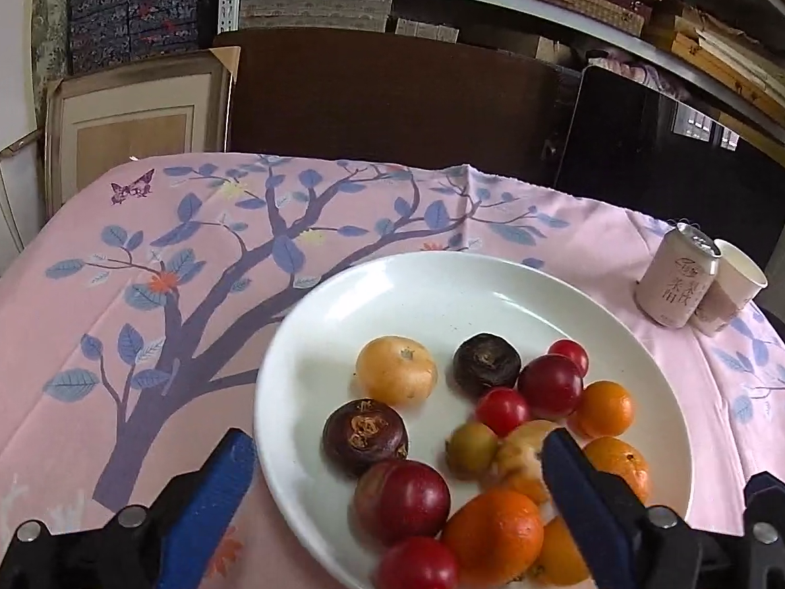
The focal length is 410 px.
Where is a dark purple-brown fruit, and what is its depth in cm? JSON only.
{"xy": [364, 433], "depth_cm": 18.6}
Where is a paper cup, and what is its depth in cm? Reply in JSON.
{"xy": [737, 281], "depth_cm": 28.3}
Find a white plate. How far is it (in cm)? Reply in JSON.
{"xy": [434, 299], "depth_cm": 28.6}
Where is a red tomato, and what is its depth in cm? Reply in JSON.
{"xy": [415, 572], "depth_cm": 12.2}
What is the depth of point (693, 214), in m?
0.947
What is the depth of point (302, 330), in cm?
22.7
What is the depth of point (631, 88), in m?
0.755
